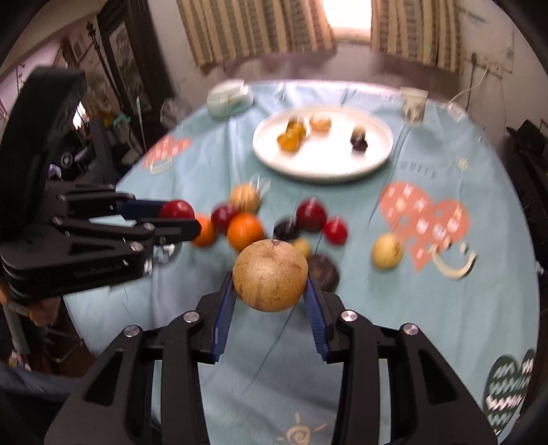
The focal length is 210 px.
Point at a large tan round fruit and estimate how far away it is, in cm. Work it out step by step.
Position in the image: (271, 271)
Opposite edges: (235, 264), (304, 287)
Size in pixels = sqrt((304 - 235)**2 + (287 - 264)**2) = 73 px
Actual size ~ 3.7 cm
Depth = focal length * actual size / size in pixels = 210 * 3.7 / 73 = 10.6 cm
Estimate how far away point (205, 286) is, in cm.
24.0
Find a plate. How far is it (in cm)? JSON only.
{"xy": [326, 158], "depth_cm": 33.9}
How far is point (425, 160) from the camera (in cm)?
29.8
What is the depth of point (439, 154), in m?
0.299
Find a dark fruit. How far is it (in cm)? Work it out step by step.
Position in the image: (311, 212)
Opposite edges: (311, 198), (311, 232)
Size in pixels = 232 - 198 = 34 px
Actual size ~ 4.1 cm
Depth = focal length * actual size / size in pixels = 210 * 4.1 / 34 = 25.3 cm
